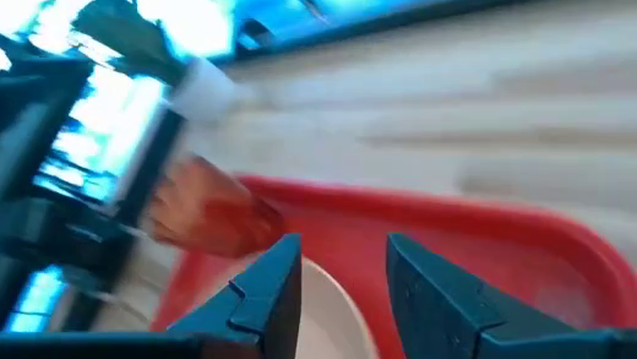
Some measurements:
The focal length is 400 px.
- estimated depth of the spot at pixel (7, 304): 807 millimetres
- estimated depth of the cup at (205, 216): 369 millimetres
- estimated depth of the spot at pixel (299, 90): 527 millimetres
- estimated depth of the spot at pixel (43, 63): 383 millimetres
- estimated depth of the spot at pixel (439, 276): 79 millimetres
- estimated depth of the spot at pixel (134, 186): 675 millimetres
